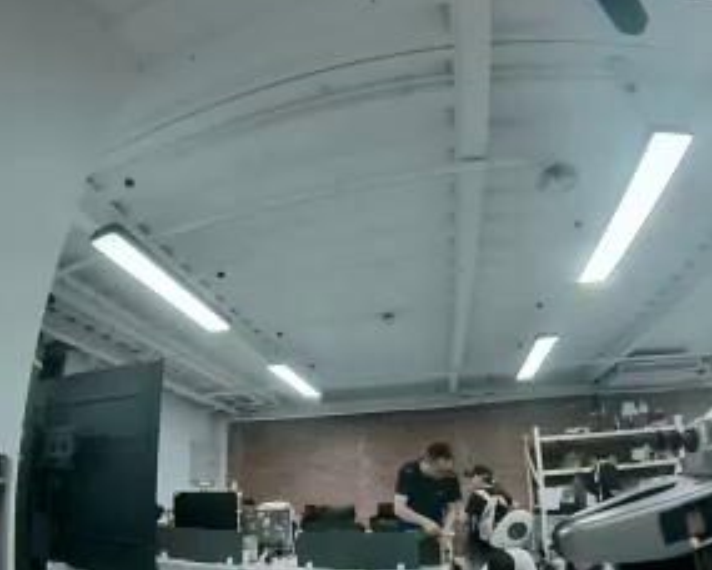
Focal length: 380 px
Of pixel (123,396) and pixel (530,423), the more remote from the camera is pixel (530,423).
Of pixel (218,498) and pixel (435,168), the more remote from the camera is pixel (218,498).
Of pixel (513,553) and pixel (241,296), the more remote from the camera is pixel (241,296).
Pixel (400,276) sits 3.05 m from the camera.
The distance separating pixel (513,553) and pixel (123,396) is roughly 2.72 m.
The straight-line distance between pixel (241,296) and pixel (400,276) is 1.33 m.
